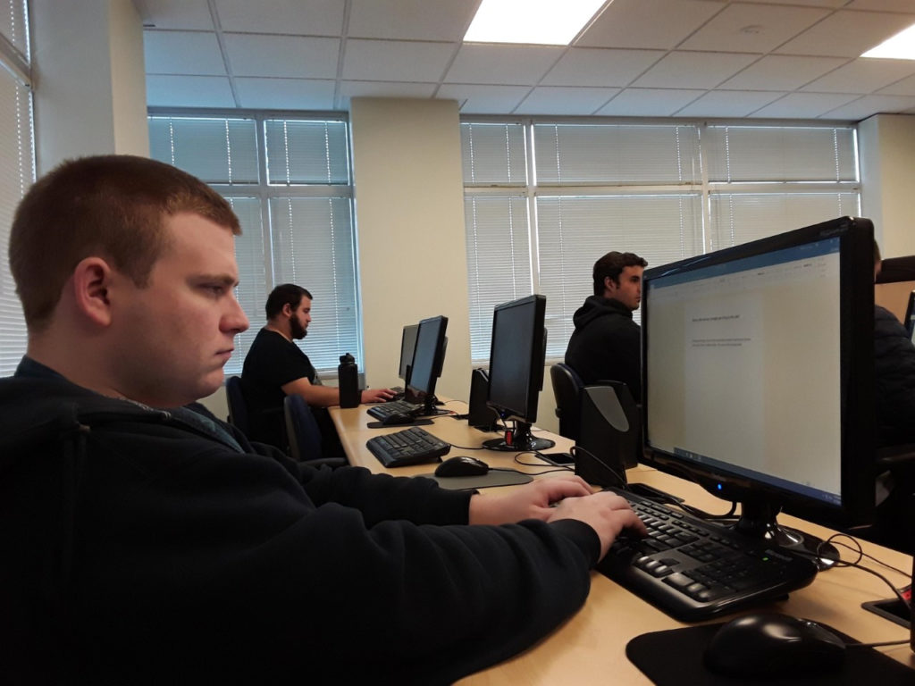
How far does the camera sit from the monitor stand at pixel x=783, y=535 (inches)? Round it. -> About 38 in.
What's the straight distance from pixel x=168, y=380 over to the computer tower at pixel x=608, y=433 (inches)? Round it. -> About 32 in.
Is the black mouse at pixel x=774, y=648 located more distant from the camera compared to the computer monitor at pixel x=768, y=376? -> No.
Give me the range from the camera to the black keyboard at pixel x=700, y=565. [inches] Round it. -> About 33 in.
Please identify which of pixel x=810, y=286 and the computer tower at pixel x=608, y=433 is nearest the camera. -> Pixel x=810, y=286.
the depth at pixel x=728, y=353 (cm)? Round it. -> About 92 cm.
